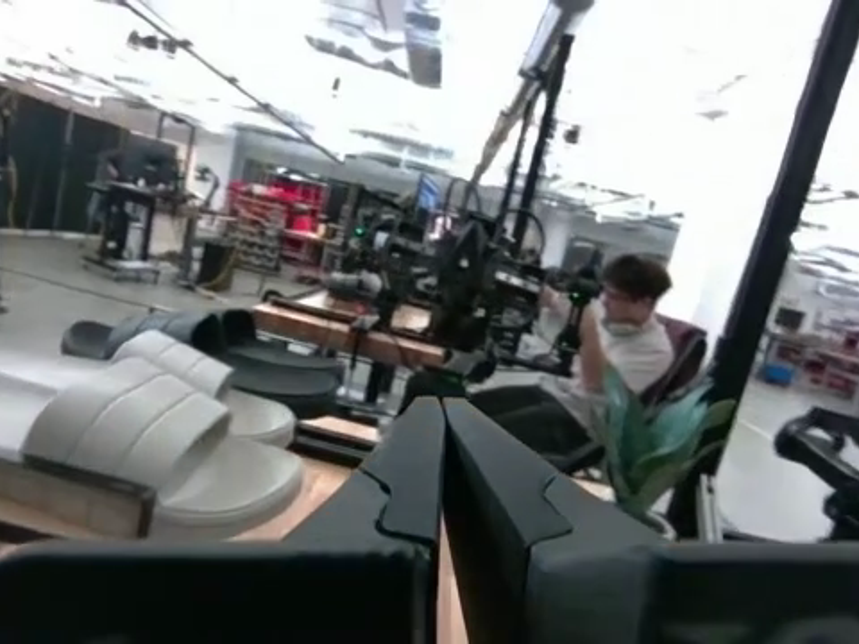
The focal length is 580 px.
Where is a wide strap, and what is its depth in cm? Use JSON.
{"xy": [120, 426], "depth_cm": 29.9}
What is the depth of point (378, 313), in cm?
215.5
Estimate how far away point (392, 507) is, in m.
0.07
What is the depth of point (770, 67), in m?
3.71
